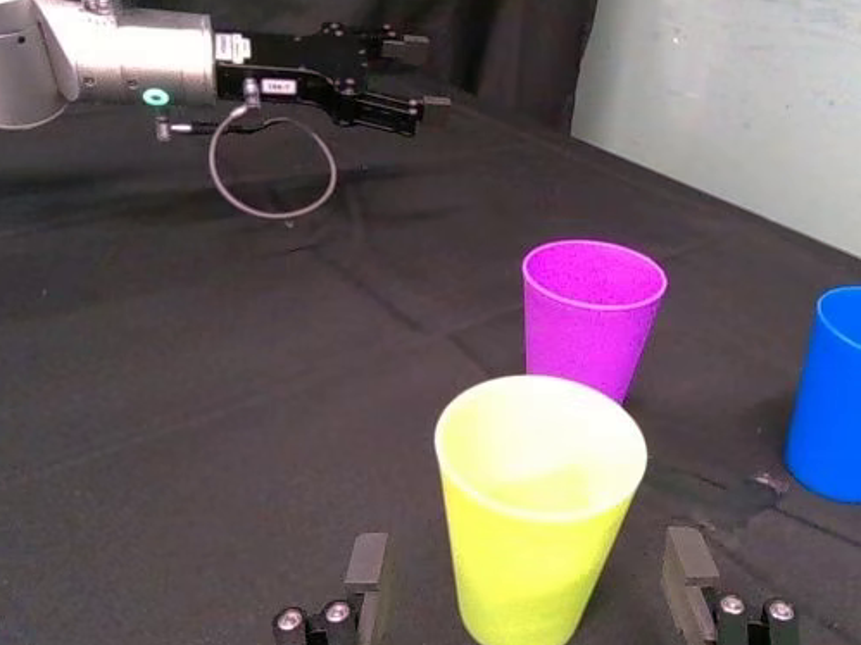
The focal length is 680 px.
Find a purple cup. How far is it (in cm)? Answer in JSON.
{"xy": [594, 338], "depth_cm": 28.3}
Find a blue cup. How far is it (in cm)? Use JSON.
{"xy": [851, 407], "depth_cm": 27.4}
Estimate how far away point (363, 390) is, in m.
0.35
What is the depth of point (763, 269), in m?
0.50
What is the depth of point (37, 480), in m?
0.29
